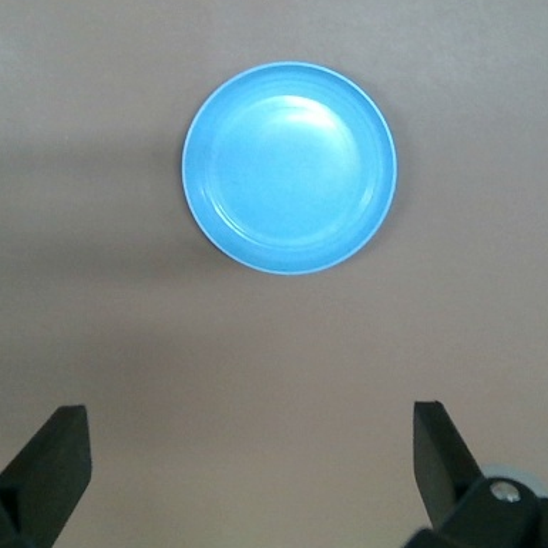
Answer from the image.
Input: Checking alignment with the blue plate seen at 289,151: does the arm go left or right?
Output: Pretty sure it's right.
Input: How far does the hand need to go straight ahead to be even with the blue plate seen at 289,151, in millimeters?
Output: It's 370mm.
